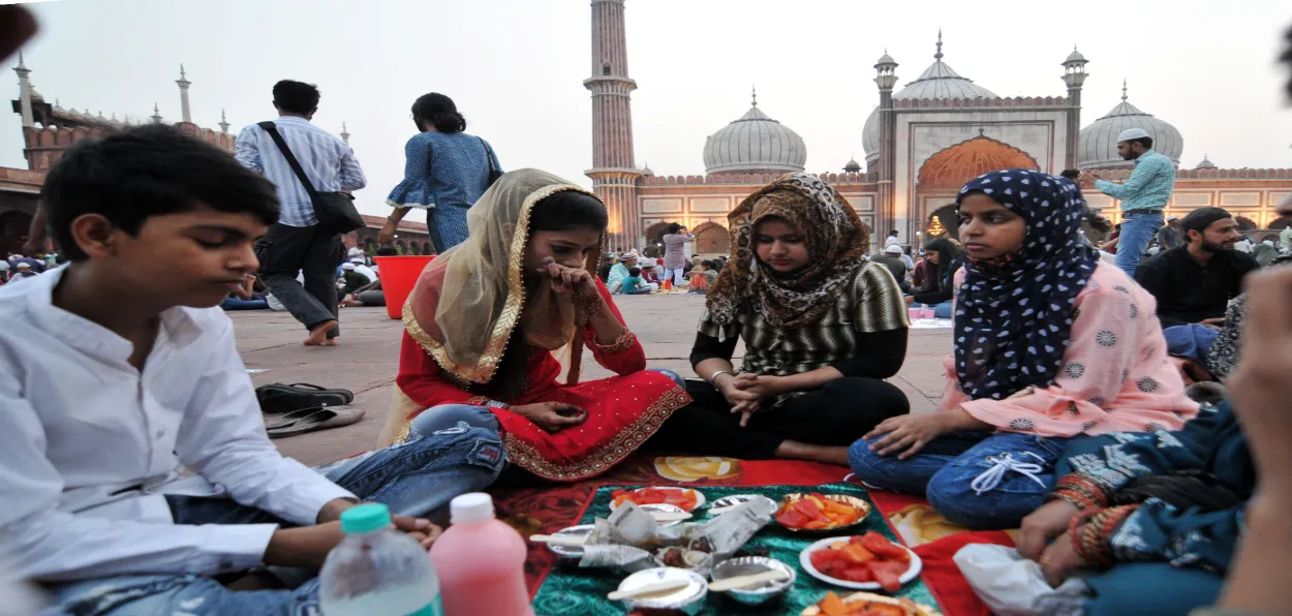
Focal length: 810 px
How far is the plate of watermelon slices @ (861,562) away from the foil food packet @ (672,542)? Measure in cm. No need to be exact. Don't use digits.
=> thirty centimetres
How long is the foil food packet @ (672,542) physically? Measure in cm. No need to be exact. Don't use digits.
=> thirty centimetres
